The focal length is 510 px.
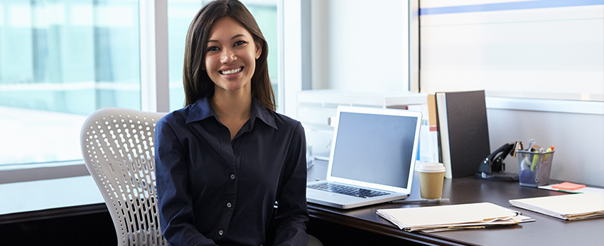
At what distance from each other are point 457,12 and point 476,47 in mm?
149

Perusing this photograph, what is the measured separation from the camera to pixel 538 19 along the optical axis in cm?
170

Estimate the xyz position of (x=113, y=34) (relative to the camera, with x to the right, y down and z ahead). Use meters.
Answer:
(-0.73, -0.34, 1.99)

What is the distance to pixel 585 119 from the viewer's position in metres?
1.61

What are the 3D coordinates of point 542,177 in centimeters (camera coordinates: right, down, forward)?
(72, 16, 155)

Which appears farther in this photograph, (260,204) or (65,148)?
(65,148)

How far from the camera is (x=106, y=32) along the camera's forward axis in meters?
1.98

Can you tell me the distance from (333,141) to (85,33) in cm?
103

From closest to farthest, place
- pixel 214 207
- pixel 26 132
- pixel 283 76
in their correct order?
pixel 214 207, pixel 26 132, pixel 283 76

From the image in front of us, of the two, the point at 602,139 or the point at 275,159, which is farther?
the point at 602,139

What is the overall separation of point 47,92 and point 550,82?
176 cm

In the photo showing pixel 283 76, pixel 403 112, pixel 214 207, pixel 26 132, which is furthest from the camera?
pixel 283 76

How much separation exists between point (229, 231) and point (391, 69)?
1179 mm

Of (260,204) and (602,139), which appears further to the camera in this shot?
(602,139)

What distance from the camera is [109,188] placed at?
1.37m

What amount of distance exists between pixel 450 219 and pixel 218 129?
0.59 metres

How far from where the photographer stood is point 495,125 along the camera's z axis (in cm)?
183

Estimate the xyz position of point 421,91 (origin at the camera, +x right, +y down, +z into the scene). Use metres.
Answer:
(0.48, -0.13, 2.07)

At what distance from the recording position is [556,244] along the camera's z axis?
1.03 m

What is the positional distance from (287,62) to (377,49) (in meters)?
0.49

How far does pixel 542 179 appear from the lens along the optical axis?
1.55 m

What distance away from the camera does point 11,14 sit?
1794 millimetres

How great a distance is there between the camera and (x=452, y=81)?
6.40ft
